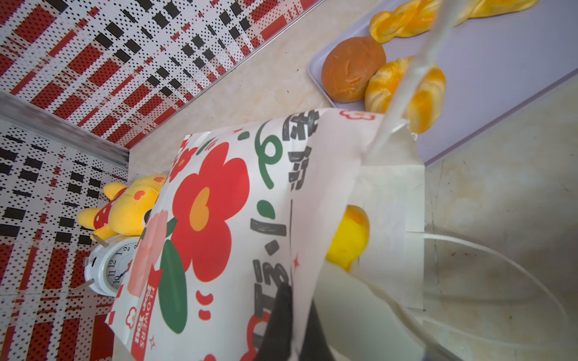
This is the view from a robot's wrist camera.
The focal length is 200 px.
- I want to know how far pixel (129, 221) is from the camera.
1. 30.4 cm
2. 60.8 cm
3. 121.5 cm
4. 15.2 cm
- 1.
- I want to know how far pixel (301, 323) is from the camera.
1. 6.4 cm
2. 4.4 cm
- 1.
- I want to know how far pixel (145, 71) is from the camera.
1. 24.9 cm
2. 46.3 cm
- 2.
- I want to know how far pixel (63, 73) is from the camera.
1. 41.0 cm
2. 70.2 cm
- 1.
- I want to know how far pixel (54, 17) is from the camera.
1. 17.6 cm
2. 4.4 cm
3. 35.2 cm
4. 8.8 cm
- 3.
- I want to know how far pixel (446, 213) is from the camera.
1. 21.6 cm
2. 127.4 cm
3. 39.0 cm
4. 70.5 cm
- 1.
